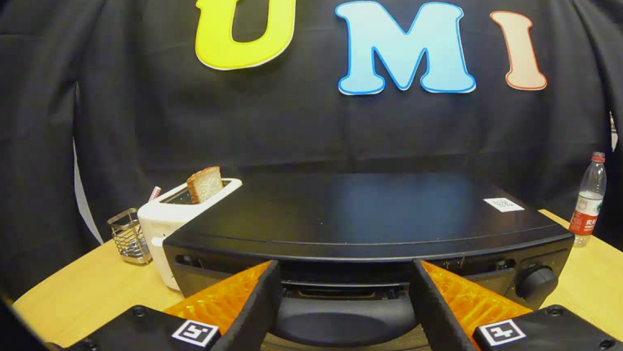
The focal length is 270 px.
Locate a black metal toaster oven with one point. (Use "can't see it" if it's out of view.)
x=369, y=218
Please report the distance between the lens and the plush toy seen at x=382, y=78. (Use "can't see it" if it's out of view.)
can't see it
